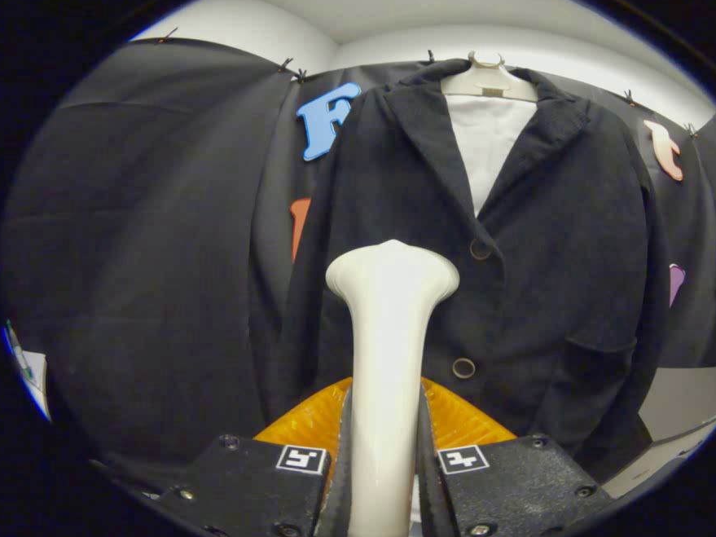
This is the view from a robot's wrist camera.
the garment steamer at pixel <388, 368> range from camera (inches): 4.5
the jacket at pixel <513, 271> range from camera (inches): 7.7
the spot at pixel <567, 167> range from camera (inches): 6.9
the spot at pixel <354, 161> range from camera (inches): 11.3
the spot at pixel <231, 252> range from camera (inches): 29.9
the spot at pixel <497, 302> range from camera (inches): 7.9
